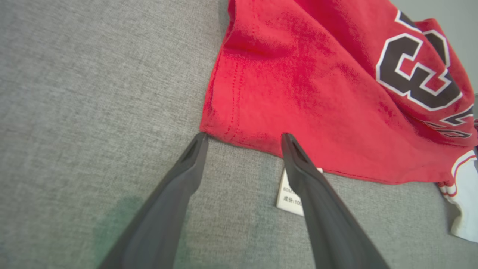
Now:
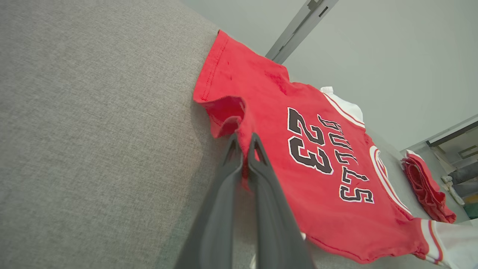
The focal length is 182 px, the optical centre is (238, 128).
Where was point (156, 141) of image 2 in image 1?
[82, 145]
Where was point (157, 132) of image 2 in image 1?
[84, 126]
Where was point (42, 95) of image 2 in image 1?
out of view
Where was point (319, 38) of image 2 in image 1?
out of view
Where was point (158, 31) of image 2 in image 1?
out of view
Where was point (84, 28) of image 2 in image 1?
out of view
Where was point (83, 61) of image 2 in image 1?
out of view
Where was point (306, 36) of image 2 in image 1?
out of view
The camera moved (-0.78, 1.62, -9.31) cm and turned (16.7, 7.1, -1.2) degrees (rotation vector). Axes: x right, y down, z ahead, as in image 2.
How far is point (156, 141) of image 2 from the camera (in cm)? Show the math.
In image 1: (82, 145)
Lens distortion: too large to triangulate
Estimated depth ~ 15.8 cm
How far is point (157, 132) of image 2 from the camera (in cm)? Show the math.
In image 1: (84, 126)
Lens distortion: too large to triangulate
Estimated depth ~ 16.3 cm
